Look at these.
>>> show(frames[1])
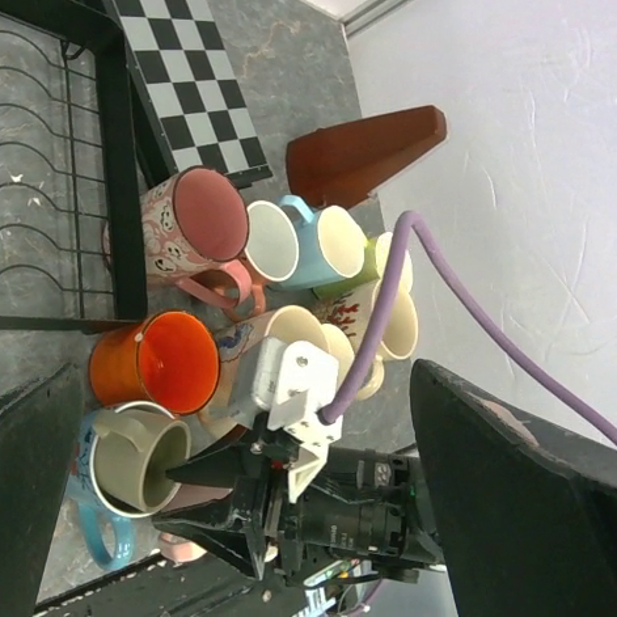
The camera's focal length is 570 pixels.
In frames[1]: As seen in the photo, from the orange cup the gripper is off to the right.
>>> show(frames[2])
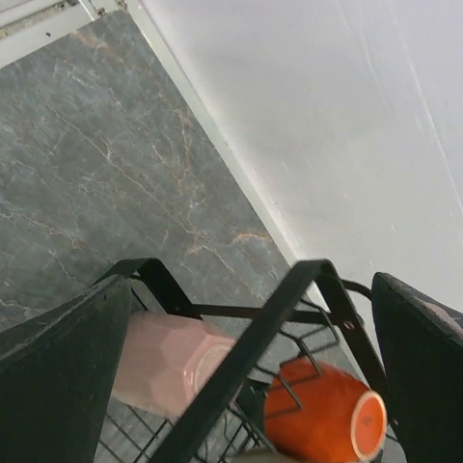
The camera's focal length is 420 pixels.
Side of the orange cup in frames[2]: right.
